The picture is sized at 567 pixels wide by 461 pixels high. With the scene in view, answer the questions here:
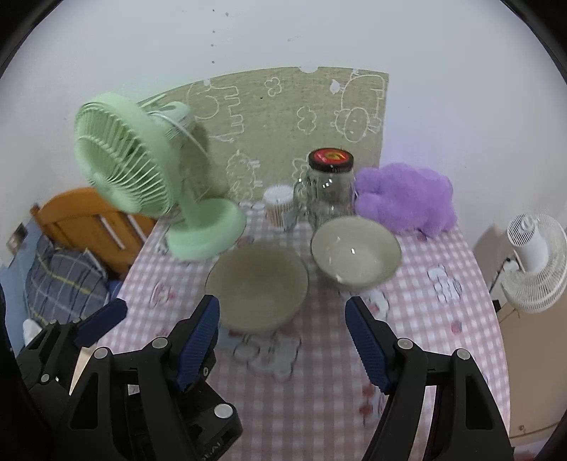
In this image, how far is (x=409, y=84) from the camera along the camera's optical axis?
0.855 feet

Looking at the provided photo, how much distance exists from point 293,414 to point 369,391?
0.10m

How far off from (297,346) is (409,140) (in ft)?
1.36

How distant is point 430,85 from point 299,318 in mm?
466

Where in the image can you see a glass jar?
(329, 184)

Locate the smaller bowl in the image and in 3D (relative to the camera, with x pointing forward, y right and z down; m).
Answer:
[356, 252], at (0.321, 0.114, 0.014)

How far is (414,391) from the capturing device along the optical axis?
0.157 ft

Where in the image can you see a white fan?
[535, 259]

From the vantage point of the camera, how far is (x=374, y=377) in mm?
69

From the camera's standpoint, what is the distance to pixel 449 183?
0.34 metres

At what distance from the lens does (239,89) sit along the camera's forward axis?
1.024 ft

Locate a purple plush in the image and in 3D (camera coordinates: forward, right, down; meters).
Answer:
(407,199), at (0.339, 0.225, -0.079)

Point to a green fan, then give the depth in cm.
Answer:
(141, 174), 20.4 cm

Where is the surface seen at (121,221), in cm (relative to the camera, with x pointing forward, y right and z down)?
(54.7, -49.9, -6.7)

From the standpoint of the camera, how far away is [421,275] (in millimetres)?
312

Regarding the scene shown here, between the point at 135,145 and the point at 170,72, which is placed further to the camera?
the point at 170,72

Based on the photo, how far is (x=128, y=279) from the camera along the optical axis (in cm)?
35.9

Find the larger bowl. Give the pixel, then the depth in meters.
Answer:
(256, 285), 0.298 meters

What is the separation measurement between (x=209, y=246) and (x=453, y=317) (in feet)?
1.44

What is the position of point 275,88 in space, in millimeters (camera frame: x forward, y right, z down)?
(310, -11, -267)

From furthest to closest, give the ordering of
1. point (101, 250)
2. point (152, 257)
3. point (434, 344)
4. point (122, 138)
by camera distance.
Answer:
point (101, 250), point (152, 257), point (434, 344), point (122, 138)

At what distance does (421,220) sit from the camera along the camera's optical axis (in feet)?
1.14
